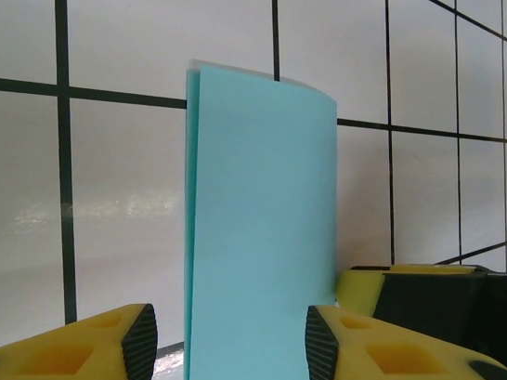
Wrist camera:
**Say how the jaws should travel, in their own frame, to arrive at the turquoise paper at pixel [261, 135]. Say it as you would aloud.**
right two centimetres, up two centimetres, forward ten centimetres

